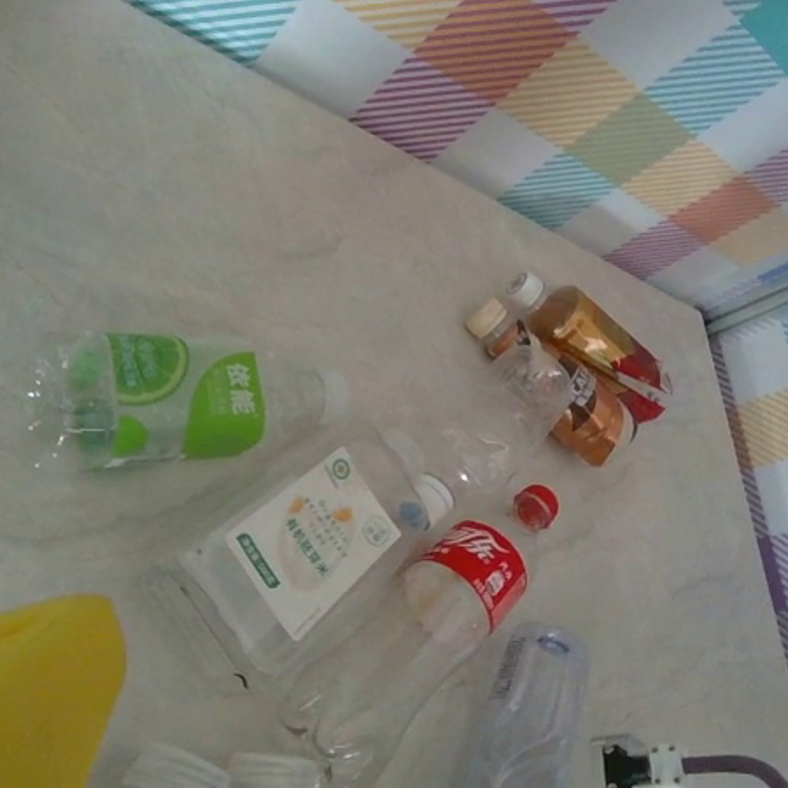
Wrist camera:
If the robot picked up the green label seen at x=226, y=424, it would carry it to the bottle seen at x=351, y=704 by moving it to the right in the frame.
To reach the yellow cap seen at x=491, y=314, the green label would have to move horizontally in the image, toward the right.
Pushing the yellow cap seen at x=491, y=314 to the bottle moves it, in depth from the camera, closer
Pushing the yellow cap seen at x=491, y=314 to the green label moves it, in depth from the camera, closer
In image terms, the vertical direction the bottle must move to reach the green label is up.
Along the image's vertical axis, the yellow cap seen at x=491, y=314 is displaced from the bottle in this direction: up.
